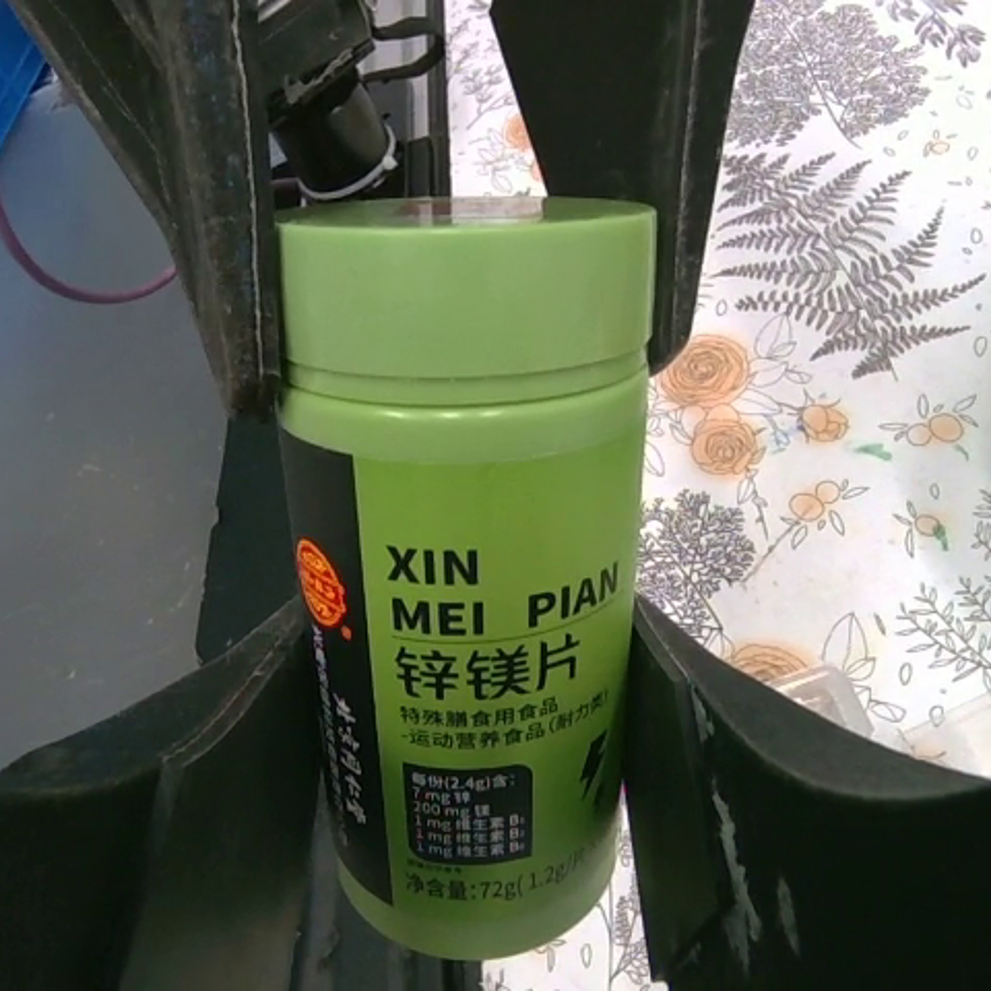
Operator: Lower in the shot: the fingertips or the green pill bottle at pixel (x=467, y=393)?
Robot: the fingertips
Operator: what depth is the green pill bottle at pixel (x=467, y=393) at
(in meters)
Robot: 0.087
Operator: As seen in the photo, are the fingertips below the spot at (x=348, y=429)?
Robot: yes
